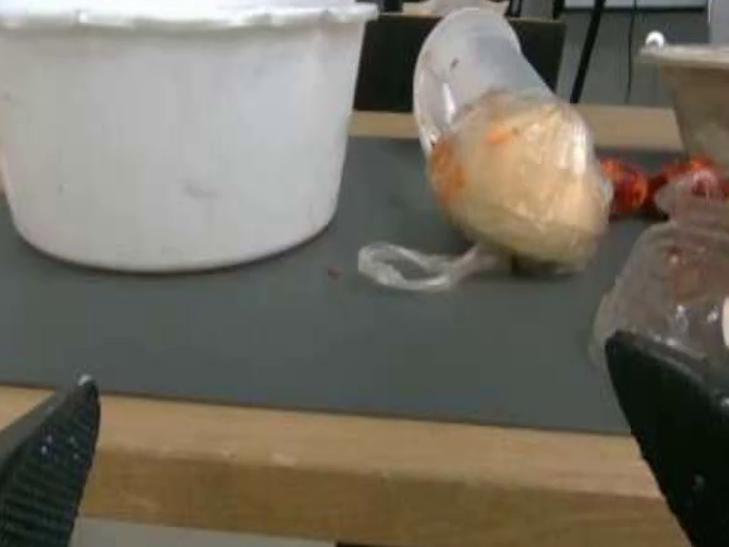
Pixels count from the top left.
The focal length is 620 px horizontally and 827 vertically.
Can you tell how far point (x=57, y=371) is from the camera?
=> Approximately 201 mm
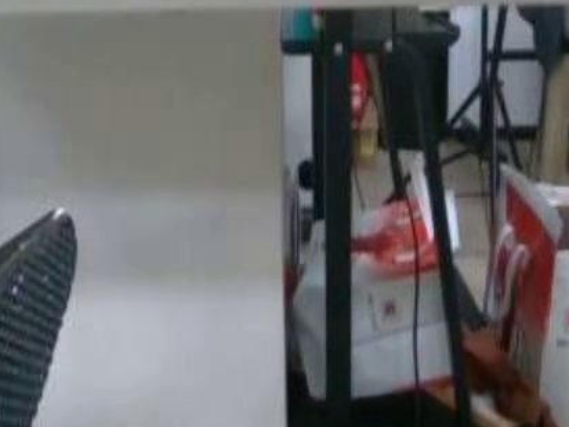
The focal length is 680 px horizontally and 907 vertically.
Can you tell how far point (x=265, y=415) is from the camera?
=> Approximately 945 mm
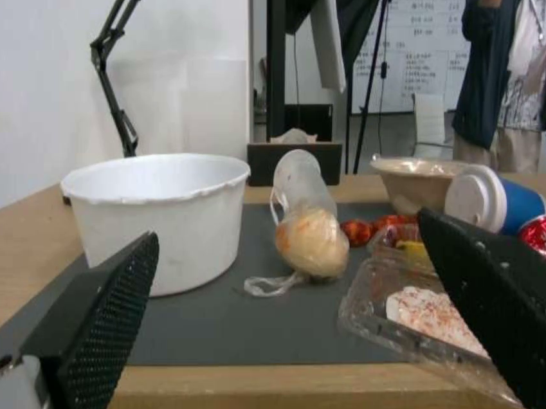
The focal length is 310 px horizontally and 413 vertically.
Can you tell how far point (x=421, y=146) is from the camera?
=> Approximately 2294 mm
